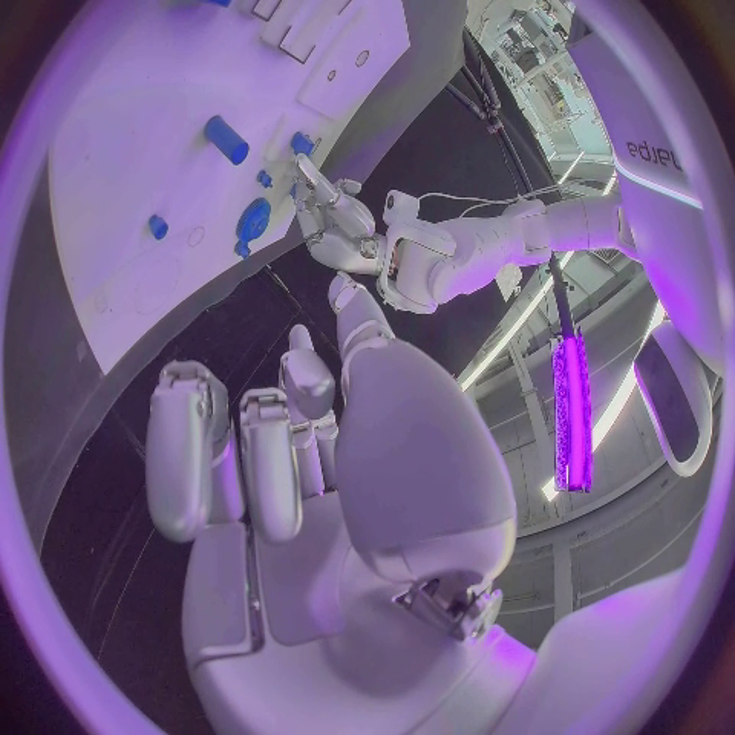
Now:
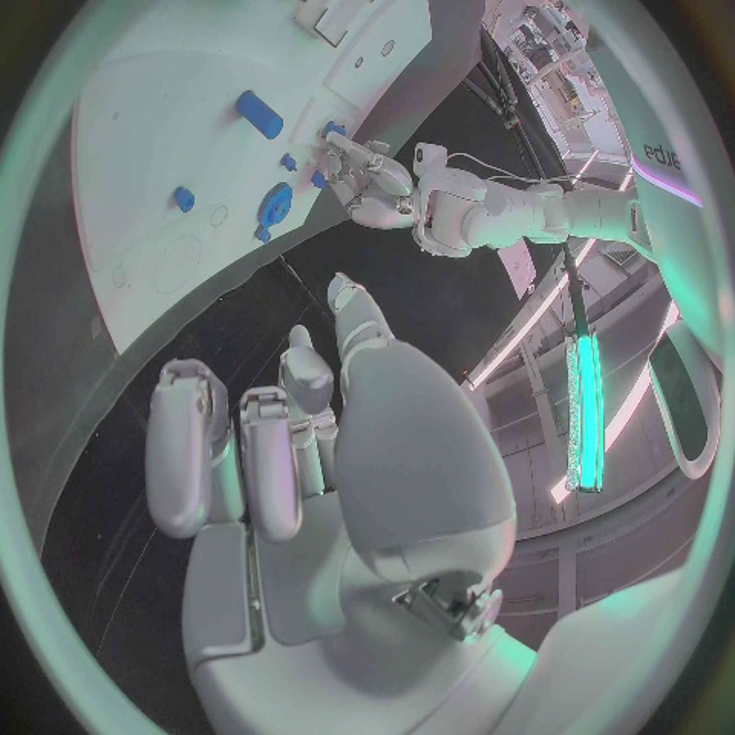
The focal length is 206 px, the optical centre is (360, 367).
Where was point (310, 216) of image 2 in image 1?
[291, 228]
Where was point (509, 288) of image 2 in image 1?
[495, 291]
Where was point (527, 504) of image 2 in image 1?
[520, 502]
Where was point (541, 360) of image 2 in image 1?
[529, 360]
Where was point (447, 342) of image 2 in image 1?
[434, 346]
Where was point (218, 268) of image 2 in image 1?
[198, 286]
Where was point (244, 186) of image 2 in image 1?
[219, 205]
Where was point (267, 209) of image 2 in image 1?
[245, 225]
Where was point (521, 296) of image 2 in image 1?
[507, 298]
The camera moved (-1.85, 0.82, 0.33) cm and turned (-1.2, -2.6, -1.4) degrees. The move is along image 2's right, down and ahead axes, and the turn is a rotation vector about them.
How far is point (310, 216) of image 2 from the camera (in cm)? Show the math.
In image 1: (291, 228)
Lens distortion: too large to triangulate
Estimated depth ≈ 42.3 cm
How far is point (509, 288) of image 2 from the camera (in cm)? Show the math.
In image 1: (495, 291)
Lens distortion: too large to triangulate
Estimated depth ≈ 97.3 cm
